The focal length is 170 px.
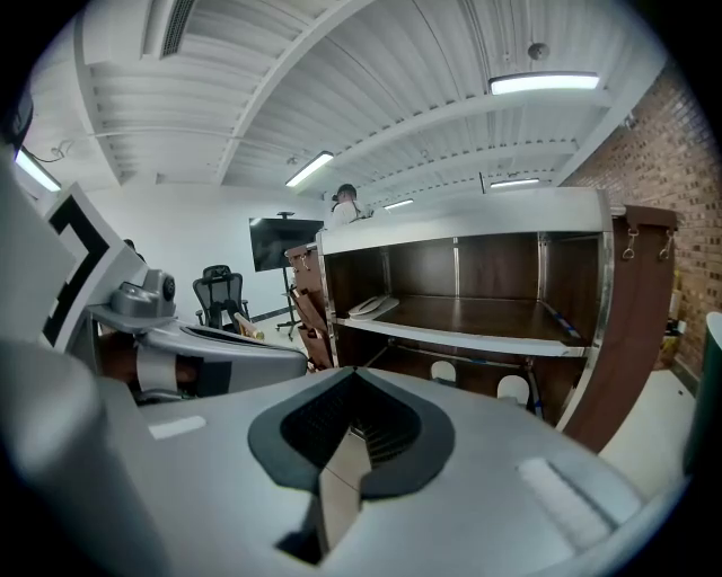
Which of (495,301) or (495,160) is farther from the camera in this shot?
(495,160)

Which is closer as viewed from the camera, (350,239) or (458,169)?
(350,239)

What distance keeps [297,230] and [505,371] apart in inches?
105.87

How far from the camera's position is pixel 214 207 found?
2.31 meters

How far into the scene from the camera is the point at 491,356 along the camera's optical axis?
0.62 metres

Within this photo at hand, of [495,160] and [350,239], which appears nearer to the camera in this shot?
[350,239]

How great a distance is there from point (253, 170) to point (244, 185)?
15.16 inches

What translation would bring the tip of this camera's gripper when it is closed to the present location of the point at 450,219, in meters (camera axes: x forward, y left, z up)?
(0.194, -0.191, 0.181)

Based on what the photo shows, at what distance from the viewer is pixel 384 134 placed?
204.8cm

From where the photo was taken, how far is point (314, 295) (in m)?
0.62

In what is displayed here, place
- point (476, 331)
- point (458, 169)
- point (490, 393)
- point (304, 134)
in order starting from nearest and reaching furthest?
point (476, 331) < point (490, 393) < point (304, 134) < point (458, 169)

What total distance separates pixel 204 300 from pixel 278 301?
196.1 cm

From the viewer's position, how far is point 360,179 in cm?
376.7

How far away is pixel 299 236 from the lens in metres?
2.44

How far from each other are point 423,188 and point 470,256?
5.07 m

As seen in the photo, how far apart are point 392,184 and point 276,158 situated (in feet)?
9.08

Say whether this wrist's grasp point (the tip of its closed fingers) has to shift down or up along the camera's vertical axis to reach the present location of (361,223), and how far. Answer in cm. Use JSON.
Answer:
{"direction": "up", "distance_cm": 21.2}

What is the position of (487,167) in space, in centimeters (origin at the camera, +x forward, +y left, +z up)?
(299.8, -312.4, 280.1)

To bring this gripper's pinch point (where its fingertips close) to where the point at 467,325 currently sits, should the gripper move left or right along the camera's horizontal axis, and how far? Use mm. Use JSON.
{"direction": "right", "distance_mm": 307}

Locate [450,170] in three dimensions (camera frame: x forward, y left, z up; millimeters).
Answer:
(3384, -2264, 2761)

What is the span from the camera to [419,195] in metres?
4.93

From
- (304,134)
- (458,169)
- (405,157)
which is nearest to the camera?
(304,134)

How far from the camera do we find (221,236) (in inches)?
96.49

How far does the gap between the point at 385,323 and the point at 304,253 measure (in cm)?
40.0

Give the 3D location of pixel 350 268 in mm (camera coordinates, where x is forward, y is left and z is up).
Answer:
(680, 30, 61)

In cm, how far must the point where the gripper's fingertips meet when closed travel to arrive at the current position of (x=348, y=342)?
59.2

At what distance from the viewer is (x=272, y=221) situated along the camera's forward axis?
2.10 meters
